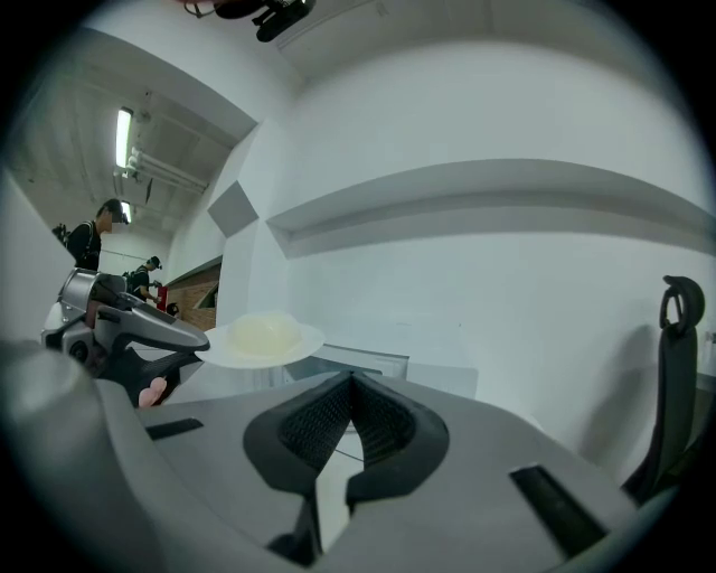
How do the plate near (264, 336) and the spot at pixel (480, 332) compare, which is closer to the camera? The plate near (264, 336), it seems.
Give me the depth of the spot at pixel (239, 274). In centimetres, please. 71.3 centimetres from the camera.
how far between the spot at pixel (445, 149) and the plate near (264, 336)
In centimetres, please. Roughly 60.9 centimetres in a straight line.
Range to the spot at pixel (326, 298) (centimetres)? Roughly 68.8 centimetres from the viewpoint.
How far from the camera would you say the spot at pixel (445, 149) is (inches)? It's roughly 14.6 inches from the lens.
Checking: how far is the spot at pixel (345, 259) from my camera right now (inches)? Roughly 26.3 inches from the viewpoint.
